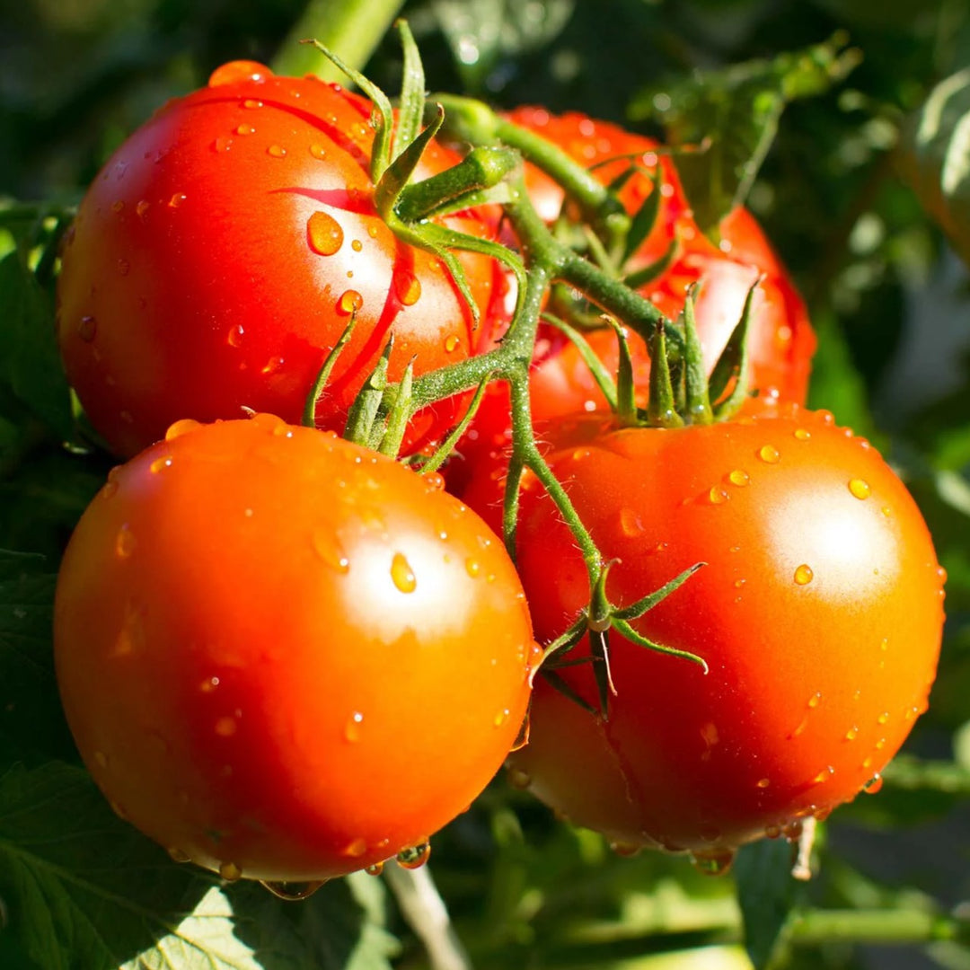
[INFO] width of the tomato located at <287, 648> (centimetres): 7
[INFO] farther from camera (the green leaf located at <736, 119> vs the dew drop located at <293, 888>): green leaf
[INFO] range the green leaf located at <736, 119> to the tomato located at <287, 648> (centimetres): 18
